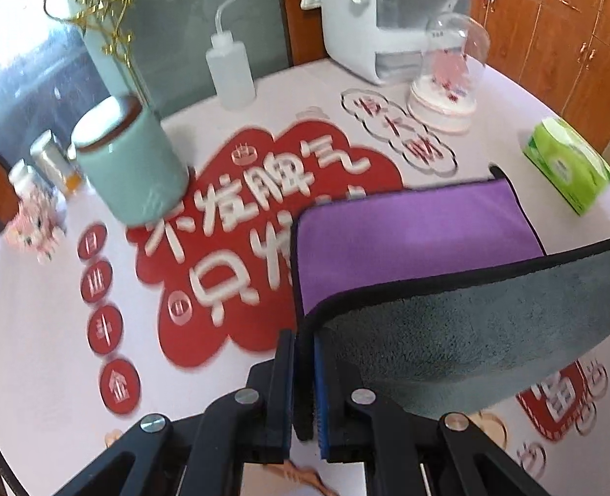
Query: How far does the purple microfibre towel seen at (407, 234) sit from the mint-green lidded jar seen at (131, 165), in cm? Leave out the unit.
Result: 29.3
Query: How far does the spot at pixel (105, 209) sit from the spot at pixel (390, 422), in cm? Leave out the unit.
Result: 44.2
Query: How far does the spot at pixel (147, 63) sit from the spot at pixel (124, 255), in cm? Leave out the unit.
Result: 35.2
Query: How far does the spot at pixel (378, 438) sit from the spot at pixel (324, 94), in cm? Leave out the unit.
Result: 48.9
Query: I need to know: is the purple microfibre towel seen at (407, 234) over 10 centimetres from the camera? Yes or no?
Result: Yes
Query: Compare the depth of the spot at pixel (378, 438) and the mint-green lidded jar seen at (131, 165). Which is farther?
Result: mint-green lidded jar seen at (131, 165)
